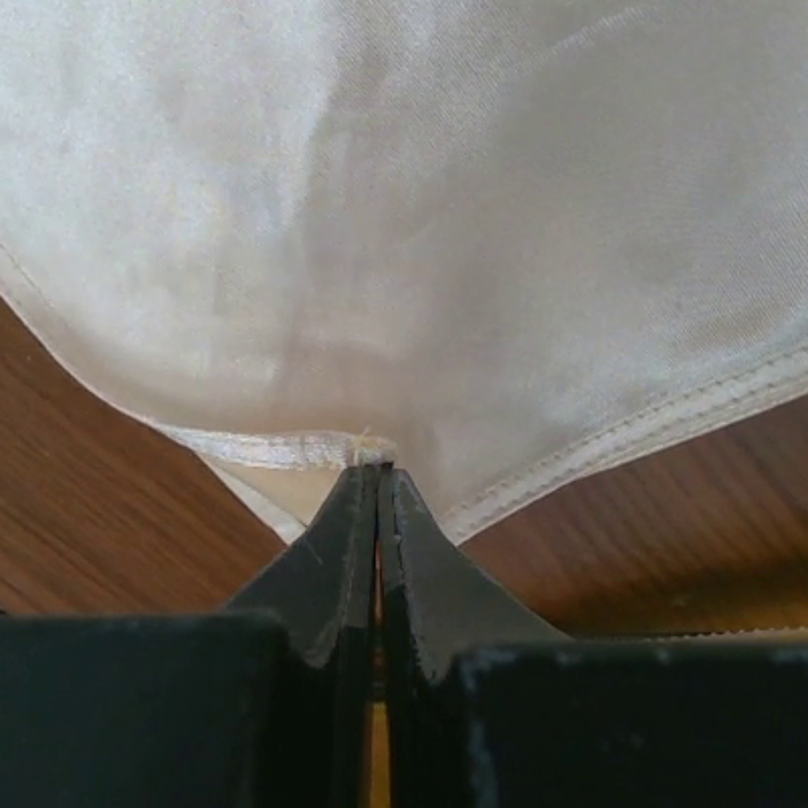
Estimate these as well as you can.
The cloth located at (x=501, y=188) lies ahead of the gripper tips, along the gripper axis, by three centimetres.
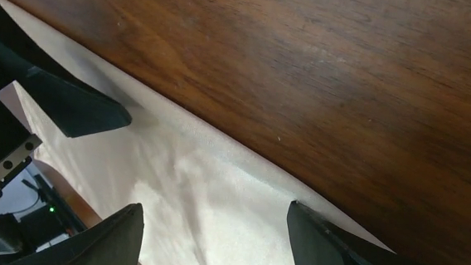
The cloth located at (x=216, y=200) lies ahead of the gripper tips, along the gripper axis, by three centimetres.
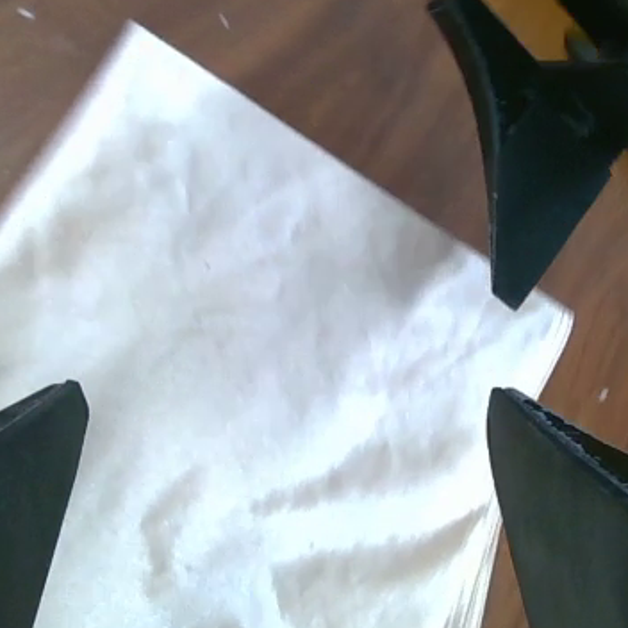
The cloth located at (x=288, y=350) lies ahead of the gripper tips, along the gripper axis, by nine centimetres.
